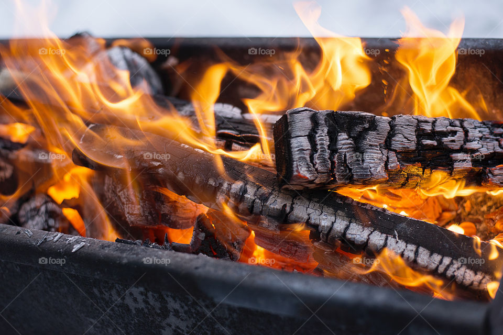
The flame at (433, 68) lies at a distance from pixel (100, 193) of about 0.395 metres.
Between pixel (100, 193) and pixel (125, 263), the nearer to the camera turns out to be pixel (125, 263).
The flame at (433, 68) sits 0.455 metres from the camera.
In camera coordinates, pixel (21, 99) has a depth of 0.457 metres.
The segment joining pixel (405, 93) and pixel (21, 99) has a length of 0.441 metres.
